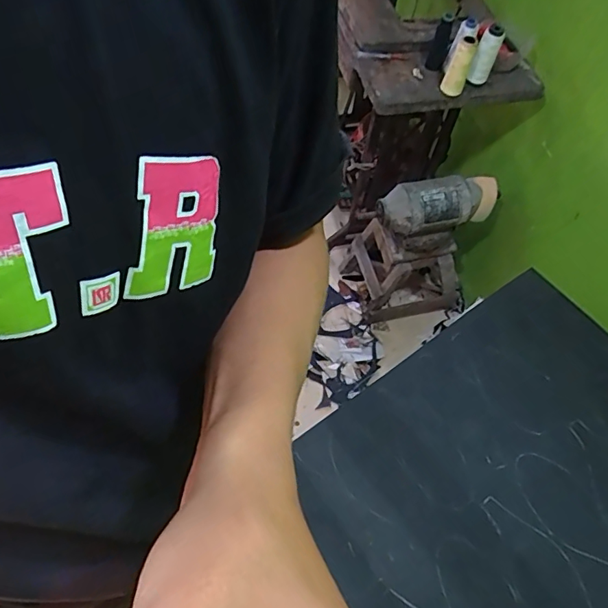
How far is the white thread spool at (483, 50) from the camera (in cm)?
109.6
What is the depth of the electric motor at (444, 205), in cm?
126.5
